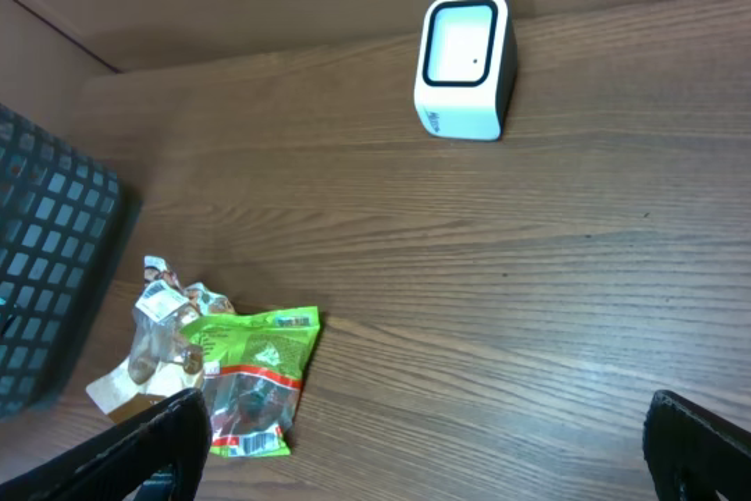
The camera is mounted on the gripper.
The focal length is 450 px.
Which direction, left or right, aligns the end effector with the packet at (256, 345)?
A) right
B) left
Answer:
B) left
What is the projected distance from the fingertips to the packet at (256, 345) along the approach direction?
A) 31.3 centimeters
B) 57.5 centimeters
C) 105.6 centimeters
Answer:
A) 31.3 centimeters
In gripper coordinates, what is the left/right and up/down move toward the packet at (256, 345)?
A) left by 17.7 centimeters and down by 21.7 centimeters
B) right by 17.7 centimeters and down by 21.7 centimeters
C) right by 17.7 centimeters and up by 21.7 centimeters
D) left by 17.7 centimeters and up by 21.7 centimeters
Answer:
A) left by 17.7 centimeters and down by 21.7 centimeters
